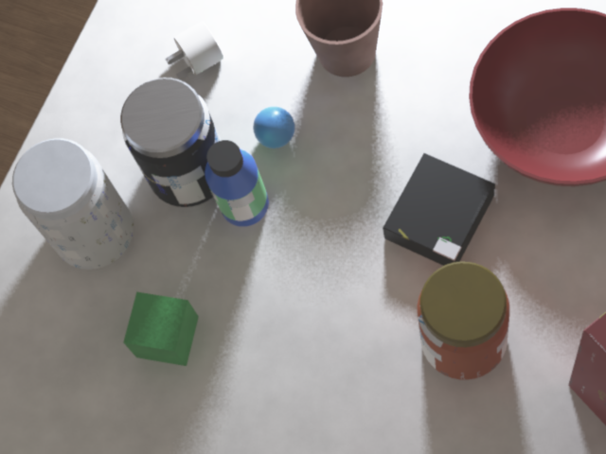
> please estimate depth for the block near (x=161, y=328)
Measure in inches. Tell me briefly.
Around 43.7 in.
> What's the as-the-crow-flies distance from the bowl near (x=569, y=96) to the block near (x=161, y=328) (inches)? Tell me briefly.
Around 17.2 in, point to point.
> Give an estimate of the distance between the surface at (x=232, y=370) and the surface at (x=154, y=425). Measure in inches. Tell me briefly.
Estimated: 3.3 in.
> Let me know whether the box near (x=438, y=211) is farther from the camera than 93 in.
No.
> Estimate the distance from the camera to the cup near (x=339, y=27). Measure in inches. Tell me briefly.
49.2 in, roughly.
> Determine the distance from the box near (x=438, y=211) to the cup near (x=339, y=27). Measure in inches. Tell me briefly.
The distance is about 9.1 in.
